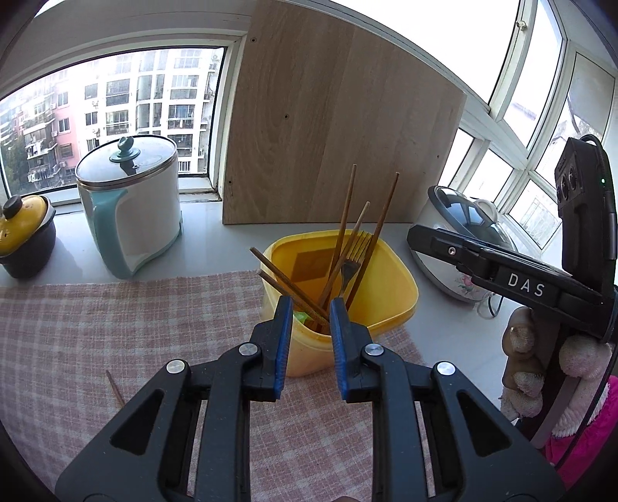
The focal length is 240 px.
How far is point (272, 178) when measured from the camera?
0.41 metres

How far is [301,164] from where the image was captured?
16.27 inches

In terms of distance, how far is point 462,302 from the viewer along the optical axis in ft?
1.46

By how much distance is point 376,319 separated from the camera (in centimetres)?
26.8

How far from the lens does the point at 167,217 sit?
0.31 meters

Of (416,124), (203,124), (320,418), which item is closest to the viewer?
(320,418)

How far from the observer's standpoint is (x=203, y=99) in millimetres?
371

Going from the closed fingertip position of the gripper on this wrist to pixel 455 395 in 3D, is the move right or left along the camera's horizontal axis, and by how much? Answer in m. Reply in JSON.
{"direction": "right", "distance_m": 0.044}

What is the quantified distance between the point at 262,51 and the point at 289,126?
141 mm

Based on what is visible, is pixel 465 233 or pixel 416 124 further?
pixel 416 124

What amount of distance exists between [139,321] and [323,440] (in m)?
0.27

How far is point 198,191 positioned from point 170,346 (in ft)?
1.11

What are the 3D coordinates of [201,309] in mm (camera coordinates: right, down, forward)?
(-145, 88, 284)

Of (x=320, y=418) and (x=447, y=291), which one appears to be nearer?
(x=320, y=418)

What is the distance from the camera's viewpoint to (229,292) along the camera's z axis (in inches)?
12.54

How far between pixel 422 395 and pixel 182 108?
0.53 metres

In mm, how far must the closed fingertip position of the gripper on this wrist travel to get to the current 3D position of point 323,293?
128

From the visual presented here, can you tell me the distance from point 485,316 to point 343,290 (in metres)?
0.43

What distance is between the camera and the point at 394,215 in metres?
0.59

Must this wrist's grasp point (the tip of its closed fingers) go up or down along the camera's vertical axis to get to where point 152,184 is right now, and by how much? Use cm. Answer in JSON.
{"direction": "up", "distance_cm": 11.0}

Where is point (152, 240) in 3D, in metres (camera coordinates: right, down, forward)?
(-0.228, -0.005, 0.291)

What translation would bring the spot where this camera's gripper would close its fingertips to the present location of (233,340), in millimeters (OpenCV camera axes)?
(-96, 87, 139)

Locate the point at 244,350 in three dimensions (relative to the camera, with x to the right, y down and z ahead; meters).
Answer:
(-0.023, 0.038, 0.077)

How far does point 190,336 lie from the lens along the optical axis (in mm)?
254

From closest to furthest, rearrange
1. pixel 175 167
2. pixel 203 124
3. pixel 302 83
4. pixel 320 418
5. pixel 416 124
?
1. pixel 320 418
2. pixel 175 167
3. pixel 302 83
4. pixel 203 124
5. pixel 416 124

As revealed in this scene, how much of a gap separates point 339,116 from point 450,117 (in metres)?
0.33

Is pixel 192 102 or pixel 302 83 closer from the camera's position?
pixel 302 83
